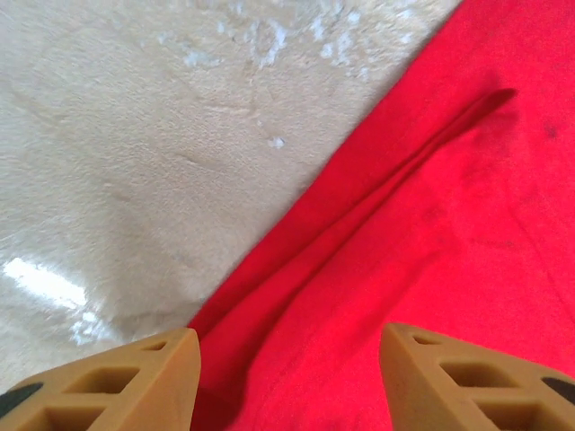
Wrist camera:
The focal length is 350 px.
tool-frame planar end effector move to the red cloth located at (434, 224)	5.2 cm right; 1.4 cm up
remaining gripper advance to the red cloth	4.1 cm
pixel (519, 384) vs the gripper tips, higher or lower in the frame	lower
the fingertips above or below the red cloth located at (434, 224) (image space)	below
